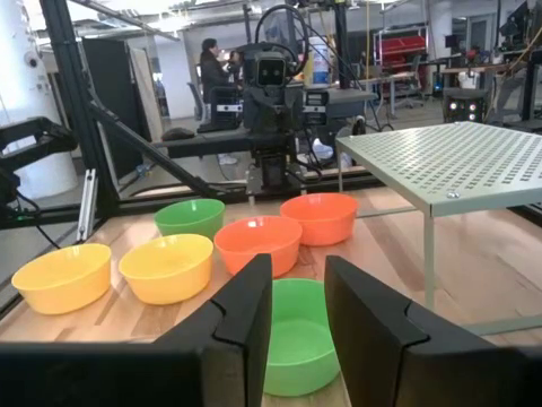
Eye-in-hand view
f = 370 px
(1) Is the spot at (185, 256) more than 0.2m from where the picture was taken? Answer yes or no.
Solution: Yes
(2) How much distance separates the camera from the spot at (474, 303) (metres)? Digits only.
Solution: 0.379
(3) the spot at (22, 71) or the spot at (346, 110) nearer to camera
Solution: spot at (346, 110)
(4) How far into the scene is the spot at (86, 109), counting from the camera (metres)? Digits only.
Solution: 0.721
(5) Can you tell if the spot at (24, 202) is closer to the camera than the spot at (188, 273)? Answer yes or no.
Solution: No
